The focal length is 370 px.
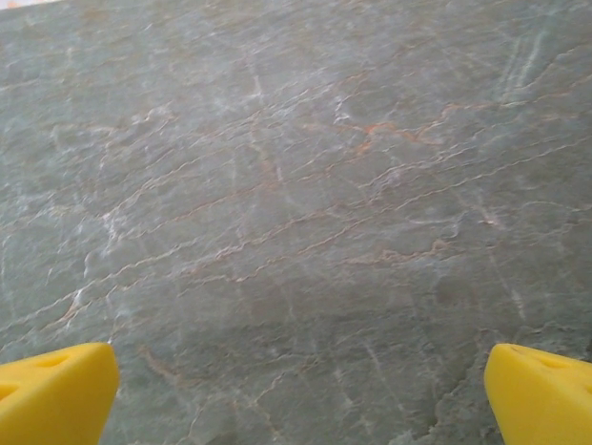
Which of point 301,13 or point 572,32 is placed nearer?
point 572,32

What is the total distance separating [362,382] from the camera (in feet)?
0.445

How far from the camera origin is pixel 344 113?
224 millimetres

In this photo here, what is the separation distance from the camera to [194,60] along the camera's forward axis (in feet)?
0.910

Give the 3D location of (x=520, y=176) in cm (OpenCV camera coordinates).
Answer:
(11.1, -2.3, 18.2)

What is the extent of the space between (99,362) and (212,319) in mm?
71

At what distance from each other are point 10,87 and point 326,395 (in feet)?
1.054

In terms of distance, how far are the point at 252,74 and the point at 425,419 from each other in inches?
8.97

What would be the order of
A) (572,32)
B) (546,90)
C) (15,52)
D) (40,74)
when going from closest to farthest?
(546,90) → (572,32) → (40,74) → (15,52)

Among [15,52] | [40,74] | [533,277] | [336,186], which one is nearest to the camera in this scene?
[533,277]

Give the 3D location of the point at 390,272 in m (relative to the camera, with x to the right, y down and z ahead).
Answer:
(0.041, 0.022, 0.160)

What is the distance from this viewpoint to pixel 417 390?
132 millimetres

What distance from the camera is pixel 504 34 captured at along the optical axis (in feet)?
0.832

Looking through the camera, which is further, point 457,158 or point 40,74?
point 40,74

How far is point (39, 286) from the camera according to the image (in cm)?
17.6

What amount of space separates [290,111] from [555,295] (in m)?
0.168

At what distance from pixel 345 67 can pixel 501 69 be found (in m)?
0.099

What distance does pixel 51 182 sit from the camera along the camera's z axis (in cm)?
21.8

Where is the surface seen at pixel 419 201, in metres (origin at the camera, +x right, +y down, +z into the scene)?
(0.060, -0.010, 0.180)

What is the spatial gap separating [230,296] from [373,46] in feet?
0.671

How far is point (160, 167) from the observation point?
215mm

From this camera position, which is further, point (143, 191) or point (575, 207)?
point (143, 191)

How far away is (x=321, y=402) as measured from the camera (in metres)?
0.134
